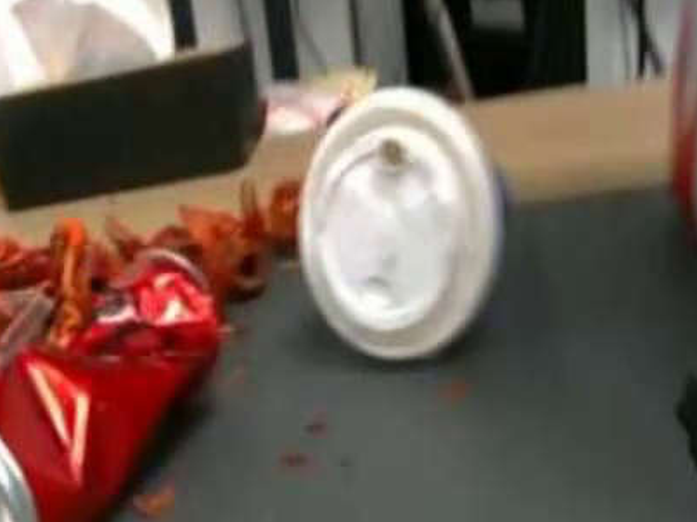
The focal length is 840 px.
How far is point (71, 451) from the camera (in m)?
0.30
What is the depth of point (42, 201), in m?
0.75
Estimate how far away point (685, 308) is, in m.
0.38
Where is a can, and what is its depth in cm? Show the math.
Location: (405, 201)
Edge pixels: (300, 224), (502, 224)
Size in pixels = 502 − 300 = 202 px
Actual size ≈ 9.0 cm
Distance from the camera = focal length × actual size ÷ size in pixels = 840 × 9.0 ÷ 202 = 37.4 cm
